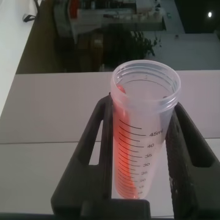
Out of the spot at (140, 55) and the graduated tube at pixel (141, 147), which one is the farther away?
spot at (140, 55)

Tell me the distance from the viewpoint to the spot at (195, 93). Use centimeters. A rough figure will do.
114

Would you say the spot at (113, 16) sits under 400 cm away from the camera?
Yes.

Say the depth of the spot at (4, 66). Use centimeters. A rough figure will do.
39

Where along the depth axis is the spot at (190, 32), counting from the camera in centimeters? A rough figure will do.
457

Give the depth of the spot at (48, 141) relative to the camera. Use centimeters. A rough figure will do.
113

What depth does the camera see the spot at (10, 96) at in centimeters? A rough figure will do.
114

